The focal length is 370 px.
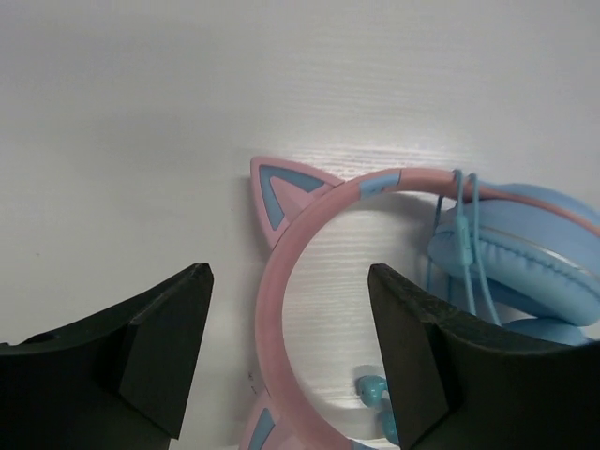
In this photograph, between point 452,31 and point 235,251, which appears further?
point 452,31

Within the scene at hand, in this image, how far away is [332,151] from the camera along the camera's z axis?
0.747 ft

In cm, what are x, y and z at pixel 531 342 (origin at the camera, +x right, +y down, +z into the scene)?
(4.4, 2.2, 7.0)

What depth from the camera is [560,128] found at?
9.79 inches

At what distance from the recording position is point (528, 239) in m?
0.163

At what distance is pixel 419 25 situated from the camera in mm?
243

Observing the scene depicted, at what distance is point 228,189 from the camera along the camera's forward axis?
0.715 ft

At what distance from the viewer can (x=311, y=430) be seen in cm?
18.6

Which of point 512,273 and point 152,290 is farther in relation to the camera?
point 512,273

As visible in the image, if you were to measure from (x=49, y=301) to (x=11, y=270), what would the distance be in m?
0.026

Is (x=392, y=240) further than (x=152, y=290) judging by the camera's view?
Yes

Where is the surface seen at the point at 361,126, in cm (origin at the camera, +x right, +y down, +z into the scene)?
(3.7, -6.6, 23.1)

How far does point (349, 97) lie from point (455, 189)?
0.301 ft

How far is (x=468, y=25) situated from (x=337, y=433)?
0.271 meters

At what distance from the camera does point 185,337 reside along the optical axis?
11.9 cm

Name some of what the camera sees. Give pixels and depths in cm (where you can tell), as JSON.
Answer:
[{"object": "headband", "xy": [269, 310], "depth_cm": 19.0}, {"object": "thin blue cable", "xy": [466, 235]}]

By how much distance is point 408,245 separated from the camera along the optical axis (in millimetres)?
228

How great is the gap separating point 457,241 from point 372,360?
9.1cm
